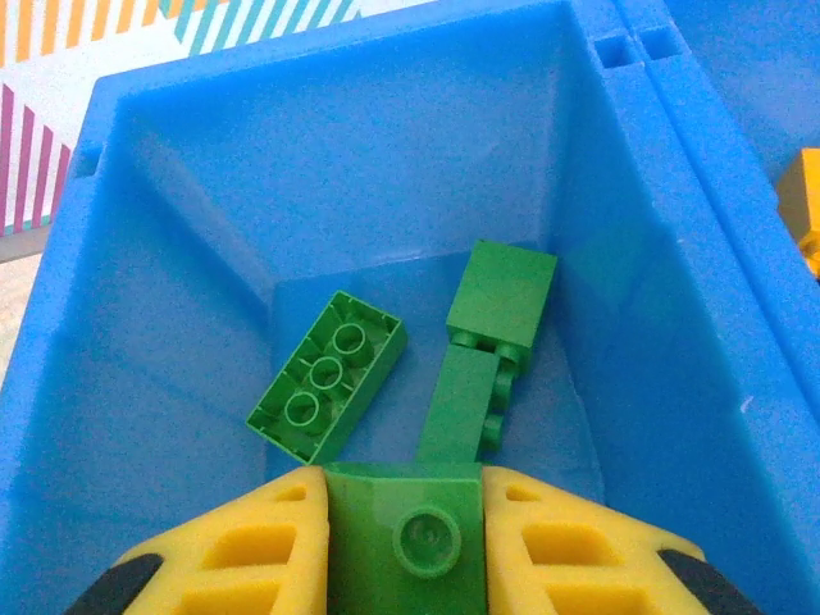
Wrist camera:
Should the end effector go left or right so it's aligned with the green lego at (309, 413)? left
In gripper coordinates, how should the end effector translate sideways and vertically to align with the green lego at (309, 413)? Left: 0.036 metres, down: 0.048 metres
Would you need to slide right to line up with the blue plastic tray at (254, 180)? No
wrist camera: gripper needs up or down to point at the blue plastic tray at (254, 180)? up
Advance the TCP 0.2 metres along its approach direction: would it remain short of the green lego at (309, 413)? No
